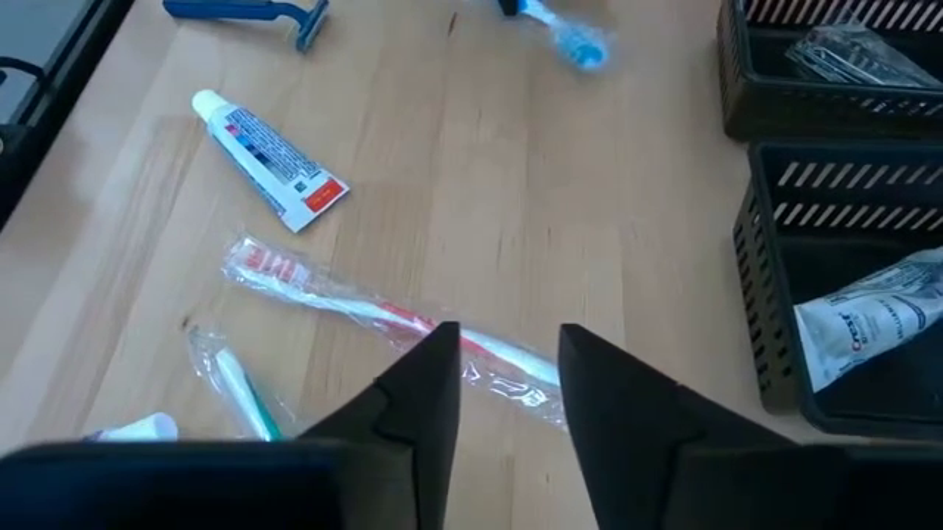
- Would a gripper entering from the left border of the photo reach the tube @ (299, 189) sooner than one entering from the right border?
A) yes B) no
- A
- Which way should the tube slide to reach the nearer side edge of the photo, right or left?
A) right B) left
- B
